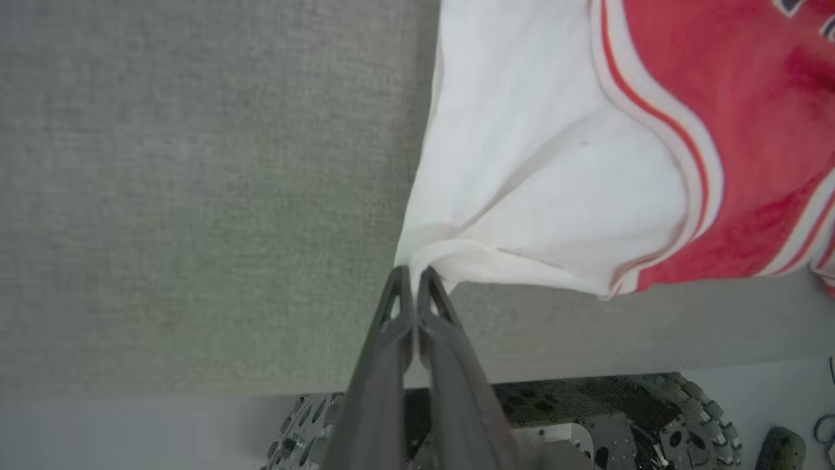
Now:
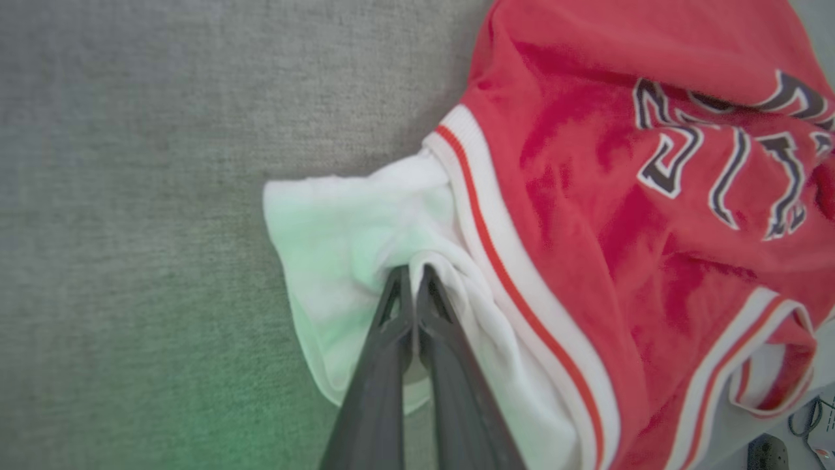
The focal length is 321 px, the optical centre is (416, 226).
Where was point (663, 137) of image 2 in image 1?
out of view
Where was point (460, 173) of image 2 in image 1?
out of view
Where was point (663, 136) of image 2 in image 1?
out of view
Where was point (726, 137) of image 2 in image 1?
out of view
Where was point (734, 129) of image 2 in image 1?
out of view
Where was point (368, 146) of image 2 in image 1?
out of view
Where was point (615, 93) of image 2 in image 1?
out of view
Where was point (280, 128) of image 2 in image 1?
out of view
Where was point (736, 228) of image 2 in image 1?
out of view
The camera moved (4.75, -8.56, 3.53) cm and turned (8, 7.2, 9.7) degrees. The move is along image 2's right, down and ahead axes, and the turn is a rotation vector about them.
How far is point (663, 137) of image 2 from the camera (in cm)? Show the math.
In image 1: out of view, so can't triangulate
Estimated depth ≈ 12.3 cm
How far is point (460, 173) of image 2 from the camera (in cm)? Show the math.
In image 1: out of view, so can't triangulate
Estimated depth ≈ 9.7 cm
